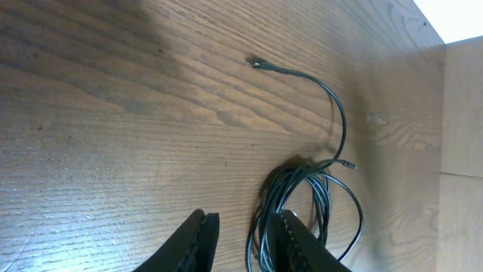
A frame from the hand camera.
1. Exercise: find the lateral displacement from the fingertips to the black coil at (303, 192).
Right 3.0 inches
2. left or right to line up w/ the loose plug at (256, 64)?
Right
3. Which direction along the image's vertical axis must the gripper shift to point at the loose plug at (256, 64)?
Up
4. how far do the fingers have to go forward to get to the black coil at (303, 192)
About 7.1 inches
5. In this picture, how far from the camera is the loose plug at (256, 64)?
About 10.1 inches
